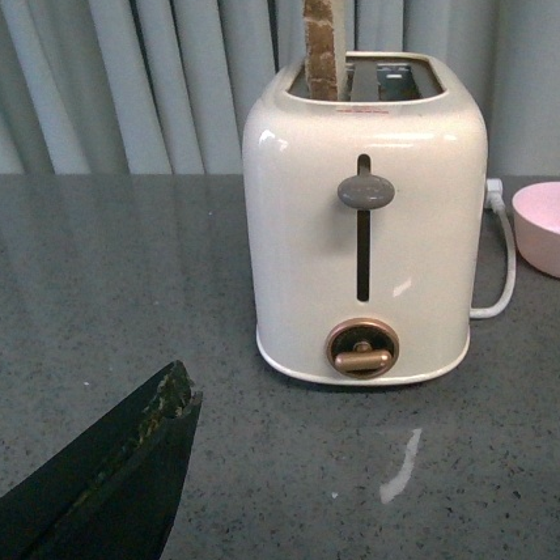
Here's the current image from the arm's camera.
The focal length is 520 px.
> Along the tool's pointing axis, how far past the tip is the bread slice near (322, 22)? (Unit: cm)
23.5 centimetres
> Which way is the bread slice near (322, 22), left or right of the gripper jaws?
Left
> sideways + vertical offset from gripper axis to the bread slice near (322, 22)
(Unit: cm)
2.7 centimetres to the left, 3.6 centimetres up
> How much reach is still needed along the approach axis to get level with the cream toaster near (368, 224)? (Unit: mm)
141 millimetres
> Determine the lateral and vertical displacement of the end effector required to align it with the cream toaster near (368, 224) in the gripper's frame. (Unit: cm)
0.3 centimetres to the left, 4.2 centimetres down
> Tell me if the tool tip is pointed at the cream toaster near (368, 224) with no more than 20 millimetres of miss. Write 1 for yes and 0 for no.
0
